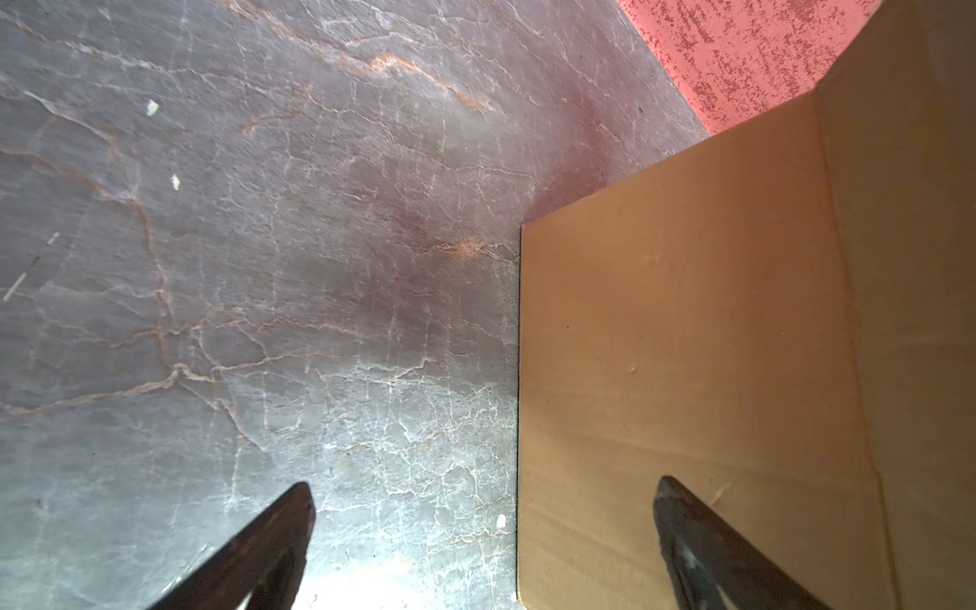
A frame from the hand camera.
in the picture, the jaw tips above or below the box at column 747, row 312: below
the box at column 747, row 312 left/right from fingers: right: 0.101 m
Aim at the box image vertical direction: up
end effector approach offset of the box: 0.052 m
